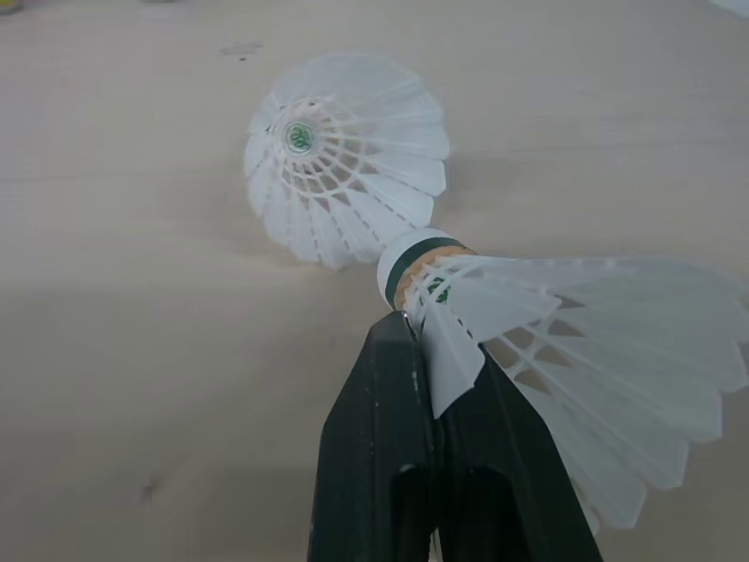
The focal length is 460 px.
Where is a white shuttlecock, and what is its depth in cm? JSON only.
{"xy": [349, 146], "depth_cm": 14.6}
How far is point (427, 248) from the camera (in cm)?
11.3
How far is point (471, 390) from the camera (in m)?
0.07
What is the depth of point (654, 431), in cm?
8.8
